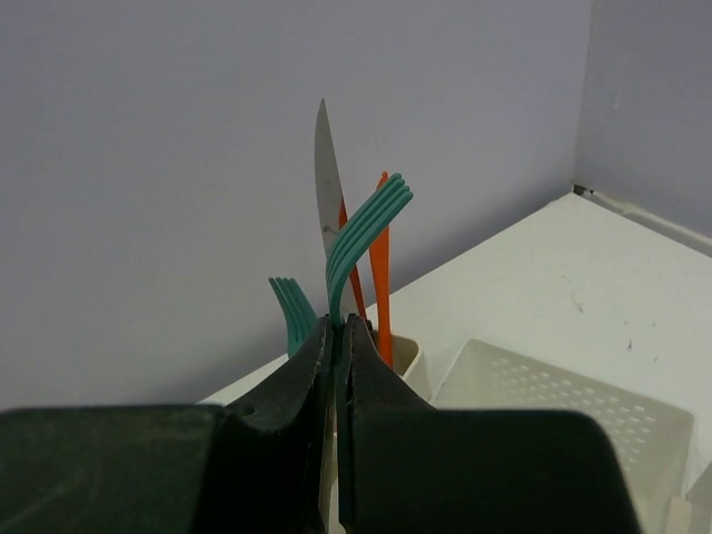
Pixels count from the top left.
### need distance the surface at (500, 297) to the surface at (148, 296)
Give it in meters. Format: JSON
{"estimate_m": 0.311}

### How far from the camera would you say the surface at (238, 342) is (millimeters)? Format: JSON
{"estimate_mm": 428}

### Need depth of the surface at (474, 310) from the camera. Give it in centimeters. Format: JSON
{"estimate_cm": 40.8}

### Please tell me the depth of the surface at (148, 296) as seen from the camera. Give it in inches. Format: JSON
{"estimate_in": 14.2}

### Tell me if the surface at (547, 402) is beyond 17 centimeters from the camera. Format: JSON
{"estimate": true}

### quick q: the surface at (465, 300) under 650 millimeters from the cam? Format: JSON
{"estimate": true}

